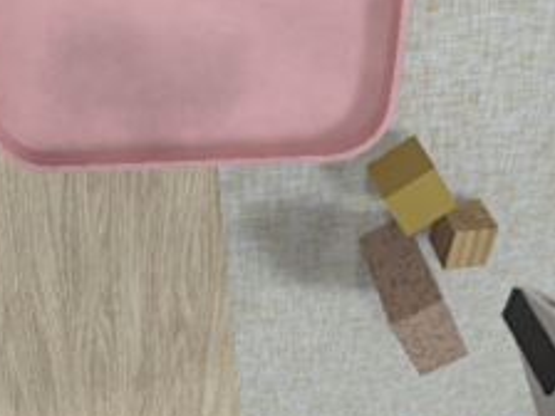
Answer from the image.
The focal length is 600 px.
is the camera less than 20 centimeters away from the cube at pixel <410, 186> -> no
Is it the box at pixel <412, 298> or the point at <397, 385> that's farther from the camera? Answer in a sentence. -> Seen from the camera, of the box at pixel <412, 298> and the point at <397, 385> the further one is the point at <397, 385>.
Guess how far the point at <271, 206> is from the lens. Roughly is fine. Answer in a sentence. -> Along the camera's viewing axis, the point at <271, 206> is 38 centimeters out.
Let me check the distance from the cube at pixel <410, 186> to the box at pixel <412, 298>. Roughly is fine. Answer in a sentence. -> The distance from the cube at pixel <410, 186> to the box at pixel <412, 298> is 7 centimeters.
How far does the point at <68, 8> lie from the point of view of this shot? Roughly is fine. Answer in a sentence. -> In camera coordinates, the point at <68, 8> has a depth of 28 centimeters.
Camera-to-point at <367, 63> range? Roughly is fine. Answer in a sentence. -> The z-distance from the camera to the point at <367, 63> is 33 centimeters.
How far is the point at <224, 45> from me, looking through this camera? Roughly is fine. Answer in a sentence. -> The camera's distance to the point at <224, 45> comes out to 31 centimeters.
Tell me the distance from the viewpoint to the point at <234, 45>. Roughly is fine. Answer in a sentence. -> The photo places the point at <234, 45> at a depth of 31 centimeters.
